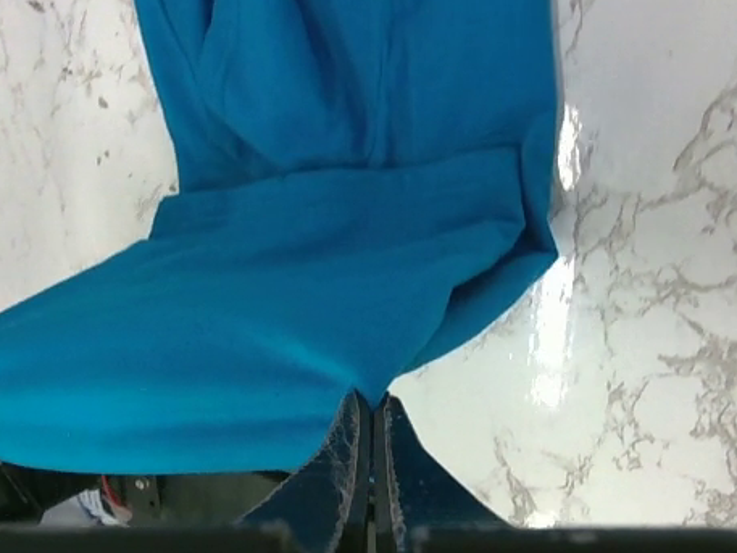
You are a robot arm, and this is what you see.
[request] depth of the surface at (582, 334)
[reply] 0.273 meters.
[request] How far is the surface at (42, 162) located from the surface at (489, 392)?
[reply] 0.393 meters.
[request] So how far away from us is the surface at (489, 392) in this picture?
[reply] 0.308 meters.
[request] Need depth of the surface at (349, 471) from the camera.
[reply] 0.095 meters.
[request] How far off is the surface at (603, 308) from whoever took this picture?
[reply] 0.265 meters.
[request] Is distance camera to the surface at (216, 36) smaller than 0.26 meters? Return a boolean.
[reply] False
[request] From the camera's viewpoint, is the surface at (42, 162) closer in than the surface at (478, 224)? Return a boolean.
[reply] False
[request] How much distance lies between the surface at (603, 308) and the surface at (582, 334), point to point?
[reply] 0.015 meters.
